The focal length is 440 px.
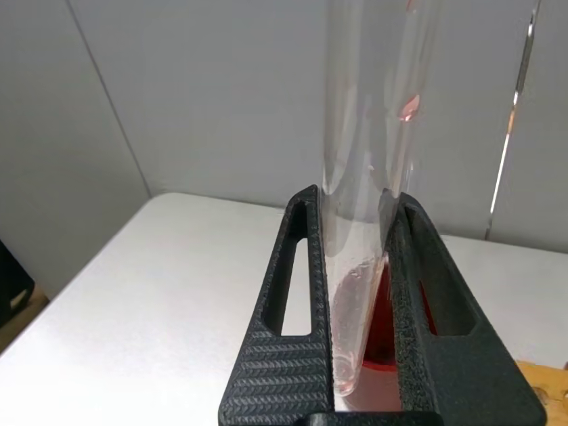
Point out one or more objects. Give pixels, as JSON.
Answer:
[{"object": "red cup", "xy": [382, 327]}, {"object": "upright clear test tube", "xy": [369, 124]}]

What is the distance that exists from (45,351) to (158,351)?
10.9 cm

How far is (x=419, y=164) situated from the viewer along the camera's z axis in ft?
1.321

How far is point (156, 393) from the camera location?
1.184ft

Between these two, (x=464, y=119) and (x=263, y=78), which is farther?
(x=263, y=78)

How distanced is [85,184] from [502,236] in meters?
0.545

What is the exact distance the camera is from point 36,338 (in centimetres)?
42.4

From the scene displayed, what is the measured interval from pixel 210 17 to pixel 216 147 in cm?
14.2

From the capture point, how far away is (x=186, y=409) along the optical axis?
0.346 meters

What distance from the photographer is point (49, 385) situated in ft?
1.256

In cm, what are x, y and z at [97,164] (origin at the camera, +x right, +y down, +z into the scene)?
(-24.4, -6.3, 59.3)

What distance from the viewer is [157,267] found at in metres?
0.468

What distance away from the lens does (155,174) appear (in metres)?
0.561

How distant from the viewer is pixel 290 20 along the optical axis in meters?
0.365

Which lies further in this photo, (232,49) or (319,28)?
(232,49)

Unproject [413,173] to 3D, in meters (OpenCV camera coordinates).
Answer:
(0.124, -0.038, 0.412)

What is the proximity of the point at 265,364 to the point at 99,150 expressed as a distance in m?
0.556

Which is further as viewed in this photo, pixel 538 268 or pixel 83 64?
pixel 83 64
